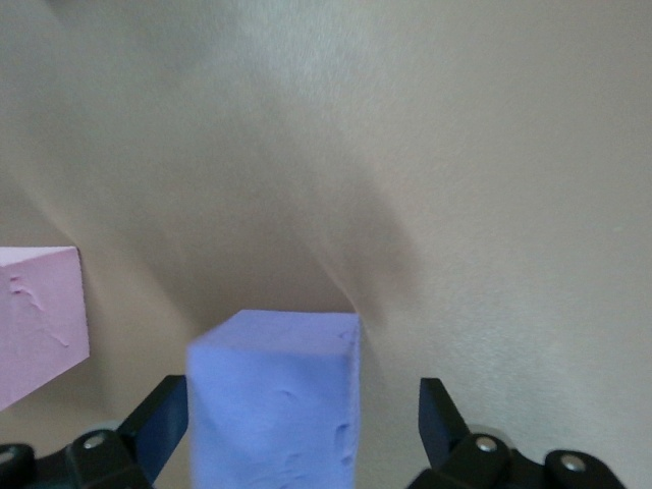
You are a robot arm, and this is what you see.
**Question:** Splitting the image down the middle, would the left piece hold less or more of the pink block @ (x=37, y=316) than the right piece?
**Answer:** More.

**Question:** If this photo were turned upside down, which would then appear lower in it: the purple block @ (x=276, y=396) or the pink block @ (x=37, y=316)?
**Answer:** The pink block.

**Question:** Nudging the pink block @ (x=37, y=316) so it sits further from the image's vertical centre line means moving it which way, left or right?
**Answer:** Left.

